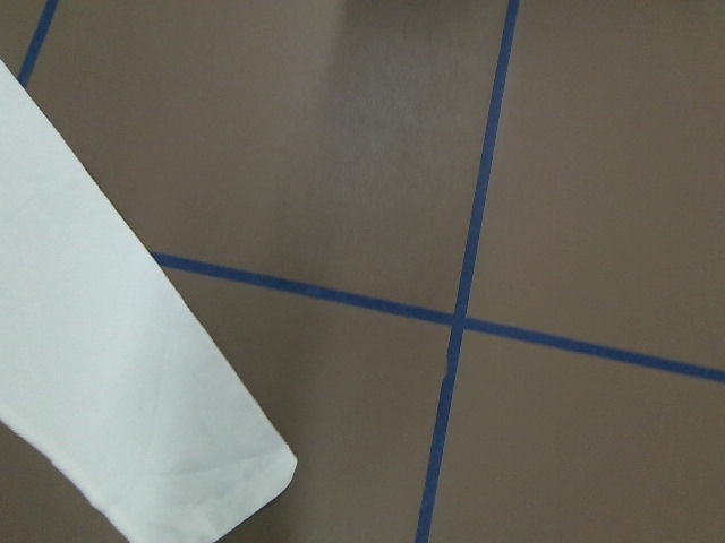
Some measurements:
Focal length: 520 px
<question>How far does the spot at 222,499 lie from the point of view of this shot? I need it in m. Tell me briefly.</question>
<answer>Somewhere near 0.386 metres.</answer>
<question>What depth does the camera see the spot at 585,49 at? I need it in m. Answer in a sentence.</question>
<answer>That's 0.478 metres.</answer>
<question>Checking: how far is the spot at 120,491 from my camera right now? I need it in m. Tell me briefly.</question>
<answer>0.383 metres or so.</answer>
<question>Looking at this photo, what's the depth of the spot at 87,54? I need it in m. Tell me briefly.</question>
<answer>0.447 metres.</answer>
<question>How far apart, point to point, are the spot at 87,54 and the spot at 355,148? I need it in m. Tell me briefly.</question>
<answer>Roughly 0.242 metres in a straight line.</answer>
<question>Distance from camera to the spot at 107,33: does it exceed 1 metre? Return a boolean.</question>
<answer>false</answer>
